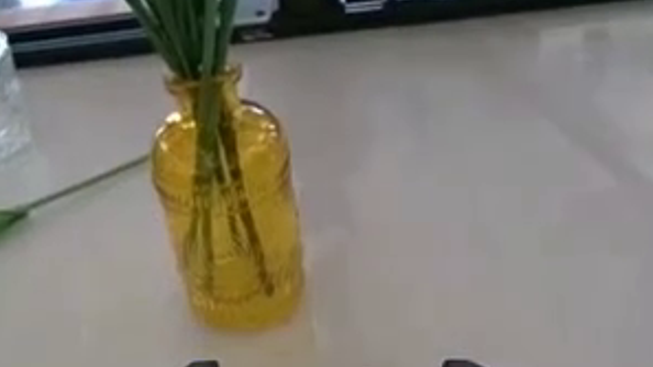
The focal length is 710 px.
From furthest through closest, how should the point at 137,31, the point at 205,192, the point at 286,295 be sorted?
the point at 137,31, the point at 286,295, the point at 205,192

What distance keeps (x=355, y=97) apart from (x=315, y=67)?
2.76 inches

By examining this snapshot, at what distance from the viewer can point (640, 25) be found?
0.622m

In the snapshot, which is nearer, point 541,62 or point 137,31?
point 541,62

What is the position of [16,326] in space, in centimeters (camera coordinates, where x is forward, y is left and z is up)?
(37.0, 16.9, -7.7)

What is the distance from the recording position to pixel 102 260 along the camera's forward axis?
414mm

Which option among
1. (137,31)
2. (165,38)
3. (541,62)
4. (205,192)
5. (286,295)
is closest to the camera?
(165,38)

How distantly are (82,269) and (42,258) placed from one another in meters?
0.032

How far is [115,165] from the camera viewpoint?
50.7 centimetres

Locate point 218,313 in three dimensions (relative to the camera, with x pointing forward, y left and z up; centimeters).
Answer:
(34.8, 5.4, -6.5)

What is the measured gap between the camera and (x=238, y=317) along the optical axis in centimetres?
34.8

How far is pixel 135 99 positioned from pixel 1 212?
0.183 m

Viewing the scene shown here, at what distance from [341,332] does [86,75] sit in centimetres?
41.6

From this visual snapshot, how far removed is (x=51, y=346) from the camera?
35.6cm

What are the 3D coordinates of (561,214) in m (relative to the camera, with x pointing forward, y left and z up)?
(0.416, -0.132, -0.019)

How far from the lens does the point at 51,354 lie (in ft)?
1.148

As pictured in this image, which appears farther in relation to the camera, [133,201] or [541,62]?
[541,62]

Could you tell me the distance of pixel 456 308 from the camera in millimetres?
358

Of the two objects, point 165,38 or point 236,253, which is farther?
point 236,253

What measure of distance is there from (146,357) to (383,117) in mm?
264

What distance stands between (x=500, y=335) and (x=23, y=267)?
27.8 centimetres

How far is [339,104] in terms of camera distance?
554 mm

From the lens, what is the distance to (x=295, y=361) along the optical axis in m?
0.336
